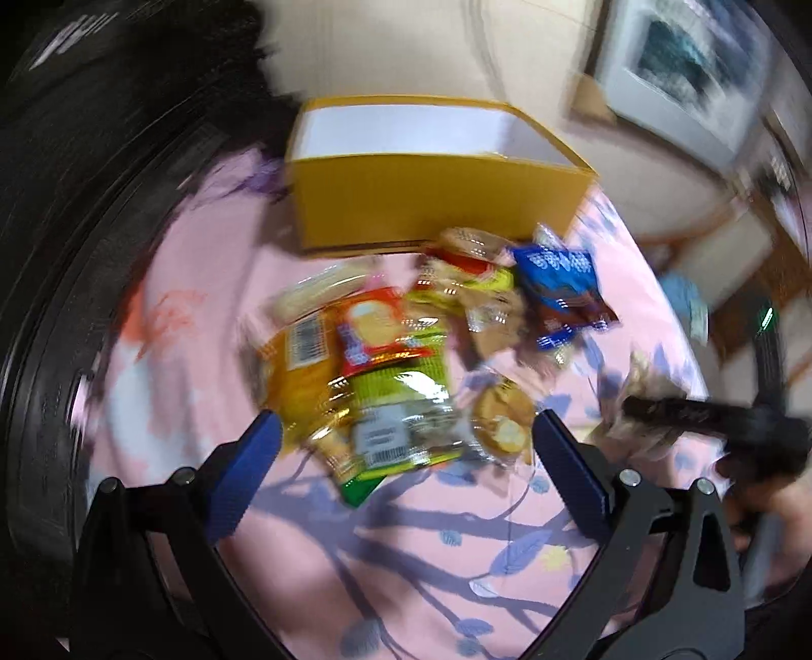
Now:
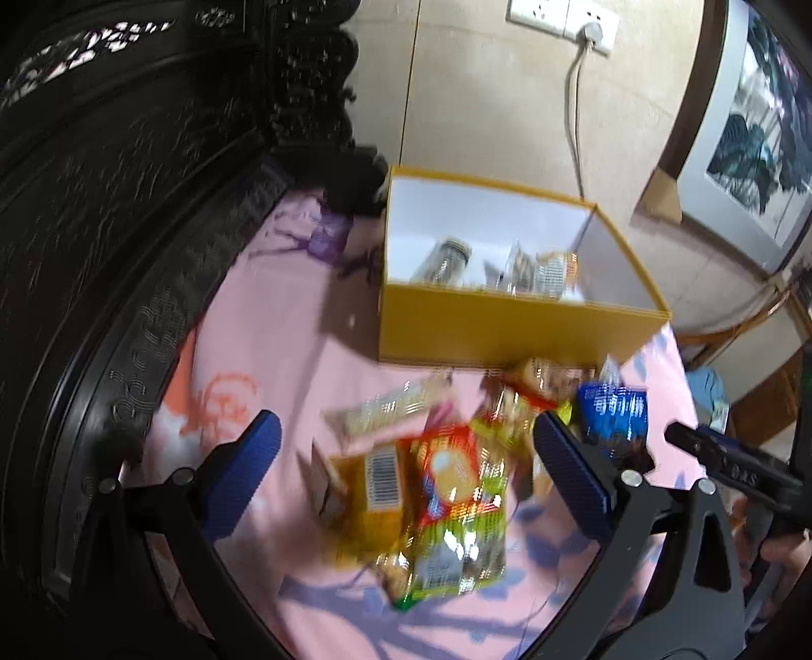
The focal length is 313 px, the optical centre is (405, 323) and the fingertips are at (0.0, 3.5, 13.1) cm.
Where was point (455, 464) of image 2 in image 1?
[374, 313]
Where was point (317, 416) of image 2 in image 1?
[255, 310]
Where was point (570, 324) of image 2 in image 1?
[492, 189]
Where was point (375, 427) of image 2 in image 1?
[305, 305]
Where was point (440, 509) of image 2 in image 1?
[364, 356]
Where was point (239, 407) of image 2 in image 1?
[183, 317]
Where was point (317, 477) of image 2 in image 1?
[252, 356]
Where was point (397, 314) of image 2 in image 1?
[312, 193]
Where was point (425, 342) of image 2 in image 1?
[348, 224]
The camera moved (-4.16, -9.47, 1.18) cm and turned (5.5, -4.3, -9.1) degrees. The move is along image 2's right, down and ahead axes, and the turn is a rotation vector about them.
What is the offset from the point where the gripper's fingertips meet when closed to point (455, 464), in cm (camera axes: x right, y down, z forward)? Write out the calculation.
In image 1: (374, 313)
Lens distortion: too large to triangulate
Depth ≈ 21.6 cm
Right of the camera ≈ 3.7 cm
Down from the camera ≈ 10.6 cm
Offset = (right, down, depth) - fingertips = (3.7, 10.6, 21.6) - (0.0, 3.5, 13.1) = (3.7, 7.1, 8.5) cm
Between the fingers? no
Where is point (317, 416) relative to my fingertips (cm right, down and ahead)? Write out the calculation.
In image 1: (255, 310)
Lens distortion: too large to triangulate
Depth ≈ 28.1 cm
Right of the camera ≈ -8.3 cm
Down from the camera ≈ 8.8 cm
Offset = (right, down, depth) - fingertips = (-8.3, 8.8, 28.1) - (0.0, 3.5, 13.1) = (-8.3, 5.3, 15.0) cm
Between the fingers? no
